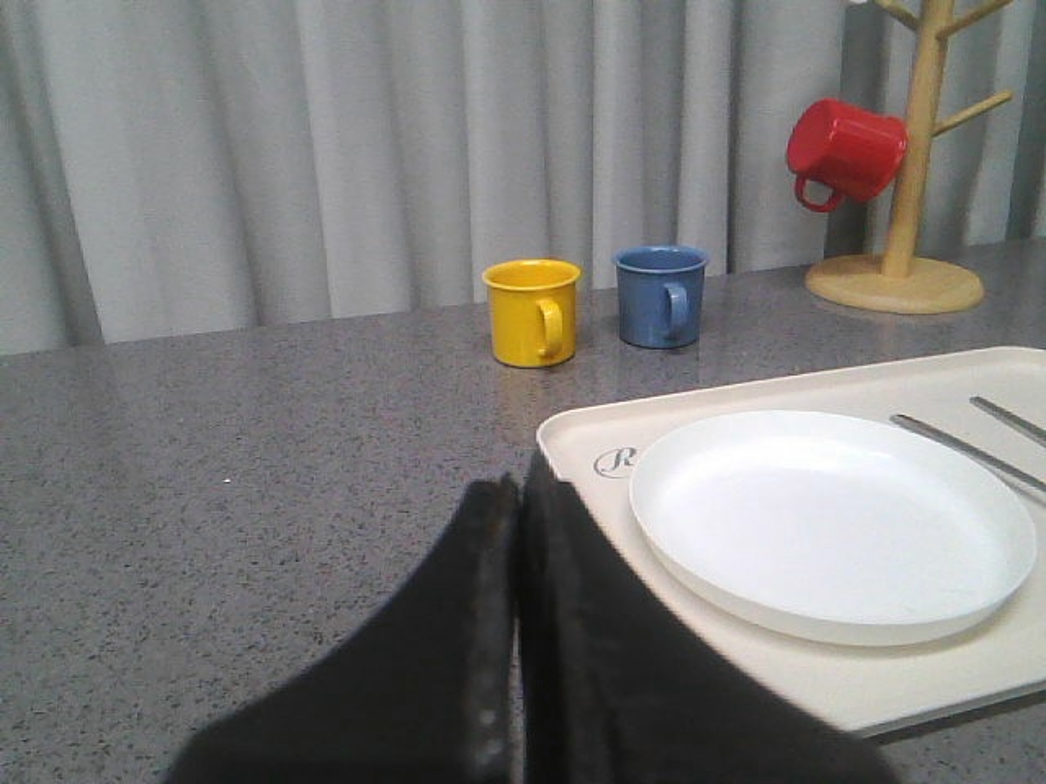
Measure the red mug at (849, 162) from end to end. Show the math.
Real size ≈ 9.6 cm
Endpoints: (788, 144), (893, 175)
Size in the image = √((893 - 788)² + (175 - 144)²) = 109 px
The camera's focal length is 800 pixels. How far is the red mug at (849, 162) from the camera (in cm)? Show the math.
Depth = focal length × real size / size in the image = 800 × 9.6 / 109 = 70.5 cm
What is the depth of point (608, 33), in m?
0.736
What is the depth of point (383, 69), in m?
0.709
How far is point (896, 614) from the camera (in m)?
0.348
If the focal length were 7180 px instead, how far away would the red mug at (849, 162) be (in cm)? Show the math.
Depth = focal length × real size / size in the image = 7180 × 9.6 / 109 = 632.4 cm
